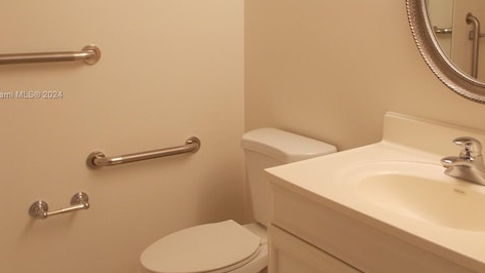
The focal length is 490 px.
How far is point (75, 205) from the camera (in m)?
1.825
